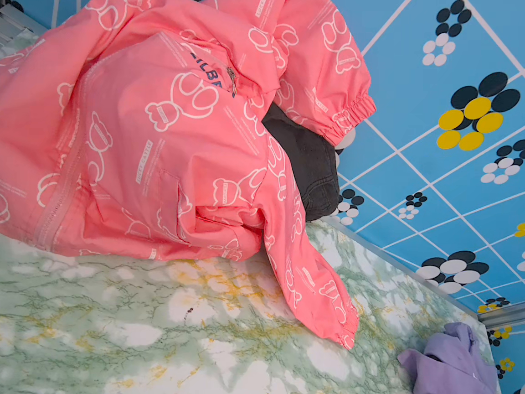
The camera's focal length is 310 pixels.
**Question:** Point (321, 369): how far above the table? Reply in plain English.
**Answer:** It's 0.0 centimeters up.

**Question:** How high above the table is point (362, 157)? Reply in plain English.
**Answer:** Its height is 11.9 centimeters.

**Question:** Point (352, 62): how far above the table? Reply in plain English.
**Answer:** Its height is 22.8 centimeters.

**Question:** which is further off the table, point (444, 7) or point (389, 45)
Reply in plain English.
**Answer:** It's point (444, 7).

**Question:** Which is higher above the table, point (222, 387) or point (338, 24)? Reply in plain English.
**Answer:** It's point (338, 24).

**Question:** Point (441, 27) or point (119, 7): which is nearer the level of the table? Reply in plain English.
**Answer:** It's point (119, 7).

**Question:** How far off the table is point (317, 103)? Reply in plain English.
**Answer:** Its height is 17.1 centimeters.

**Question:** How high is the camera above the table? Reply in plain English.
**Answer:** It's 35.9 centimeters up.

